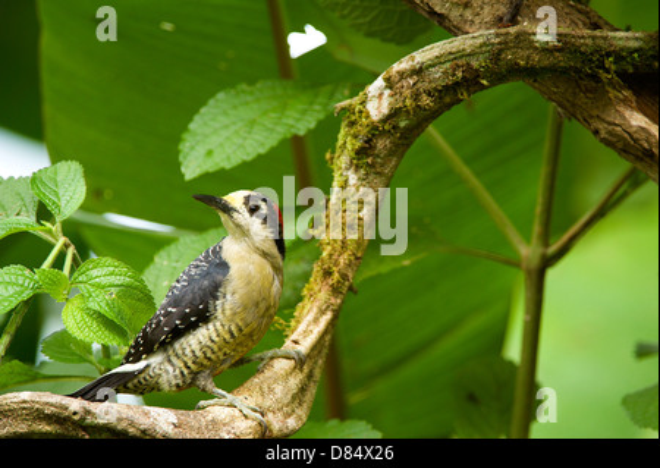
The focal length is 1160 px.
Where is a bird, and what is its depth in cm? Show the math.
Pixel: (211, 311)
Opposite edges: (144, 393), (279, 211)
Size in pixels = √((279 − 144)² + (393 − 211)²) = 227 px
Actual size ≈ 12.6 cm
Distance from the camera = focal length × actual size / size in pixels = 1160 × 12.6 / 227 = 64.4 cm
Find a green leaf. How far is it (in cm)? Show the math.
Pixel: (251, 122)
Opposite edges: (179, 156), (343, 85)
Size in pixels = √((343 − 179)² + (156 − 85)²) = 179 px
Actual size ≈ 11.3 cm
Distance from the camera = focal length × actual size / size in pixels = 1160 × 11.3 / 179 = 73.2 cm
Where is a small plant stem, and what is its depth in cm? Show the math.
Pixel: (537, 282)
Opposite edges: (519, 437), (555, 109)
Size in pixels = √((555 − 519)² + (437 − 109)²) = 330 px
Actual size ≈ 22.8 cm
Distance from the camera = focal length × actual size / size in pixels = 1160 × 22.8 / 330 = 80.1 cm
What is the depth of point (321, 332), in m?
0.67
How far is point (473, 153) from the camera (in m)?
0.95
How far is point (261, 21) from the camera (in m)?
0.88
